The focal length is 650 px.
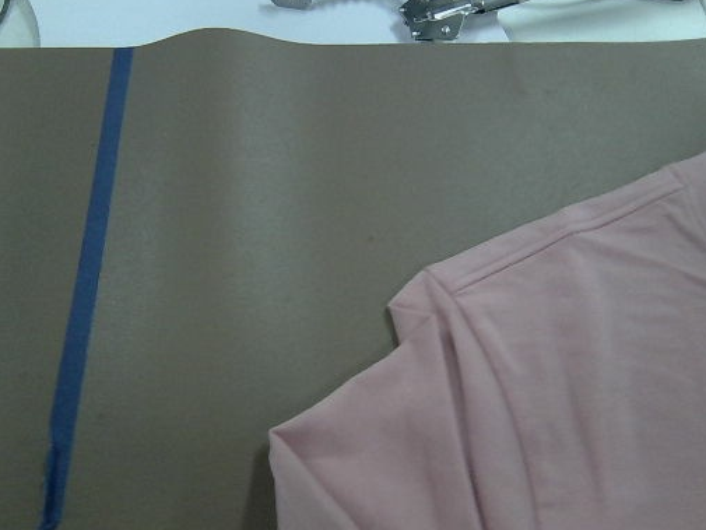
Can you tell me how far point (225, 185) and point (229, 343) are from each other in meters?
0.077

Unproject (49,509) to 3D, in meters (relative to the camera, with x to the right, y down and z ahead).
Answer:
(-0.109, 0.088, 0.231)

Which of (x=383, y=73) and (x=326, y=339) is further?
(x=383, y=73)

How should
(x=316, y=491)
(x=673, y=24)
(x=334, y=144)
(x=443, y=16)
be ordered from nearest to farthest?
(x=316, y=491), (x=334, y=144), (x=443, y=16), (x=673, y=24)

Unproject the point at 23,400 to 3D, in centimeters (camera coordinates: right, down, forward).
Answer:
(-12.8, 5.2, 24.8)

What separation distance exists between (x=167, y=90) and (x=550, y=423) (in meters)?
0.234

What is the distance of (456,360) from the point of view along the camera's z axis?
0.263m

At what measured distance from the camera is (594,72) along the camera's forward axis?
13.44 inches

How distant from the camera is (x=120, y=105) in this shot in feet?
1.034

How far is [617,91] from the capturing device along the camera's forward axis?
13.22 inches

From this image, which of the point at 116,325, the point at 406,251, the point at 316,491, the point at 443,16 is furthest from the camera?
the point at 443,16

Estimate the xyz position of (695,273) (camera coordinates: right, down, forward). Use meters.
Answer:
(0.150, 0.004, 0.289)

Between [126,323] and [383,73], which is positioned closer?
[126,323]

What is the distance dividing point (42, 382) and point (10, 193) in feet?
0.305

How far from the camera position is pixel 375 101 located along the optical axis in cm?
32.6

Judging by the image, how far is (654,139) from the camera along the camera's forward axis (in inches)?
12.69

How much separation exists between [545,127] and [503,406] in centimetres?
14.4

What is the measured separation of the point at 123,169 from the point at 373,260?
0.405 ft

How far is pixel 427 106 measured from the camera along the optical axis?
326 millimetres

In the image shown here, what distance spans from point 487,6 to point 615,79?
0.543ft

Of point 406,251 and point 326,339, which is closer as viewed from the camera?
point 326,339

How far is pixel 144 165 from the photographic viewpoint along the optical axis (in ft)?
0.984

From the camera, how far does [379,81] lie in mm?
332
